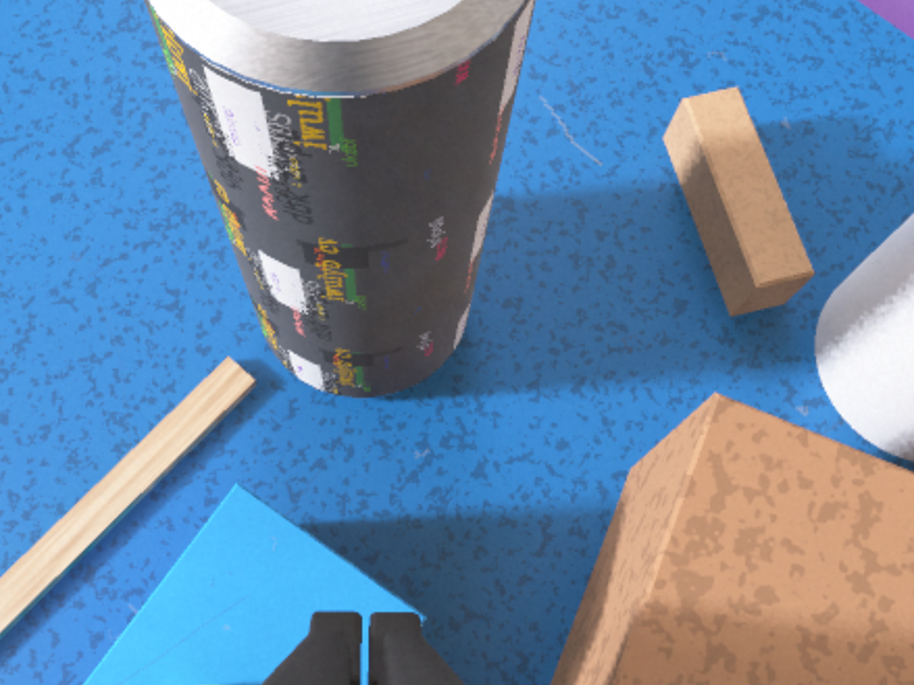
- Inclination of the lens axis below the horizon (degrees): 70
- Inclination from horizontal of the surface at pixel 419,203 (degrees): 90
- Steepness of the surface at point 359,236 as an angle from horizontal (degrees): 90
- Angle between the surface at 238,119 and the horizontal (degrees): 90
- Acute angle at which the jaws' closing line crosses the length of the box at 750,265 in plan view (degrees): 75
